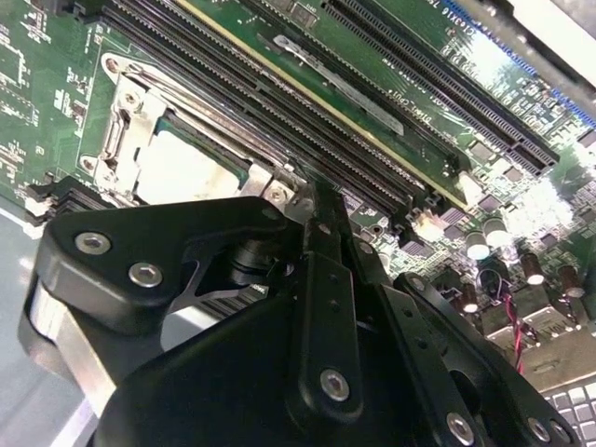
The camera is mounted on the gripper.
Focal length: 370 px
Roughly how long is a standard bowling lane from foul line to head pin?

It's about 18.3 metres, or 60 feet.

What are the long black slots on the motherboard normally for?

Plugging in memory modules or expansion cards.

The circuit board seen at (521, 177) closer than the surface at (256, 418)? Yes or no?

no

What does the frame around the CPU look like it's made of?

It looks like shiny, silver-coloured metal.

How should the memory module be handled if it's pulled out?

Hold it by its edges and avoid touching the gold contacts.

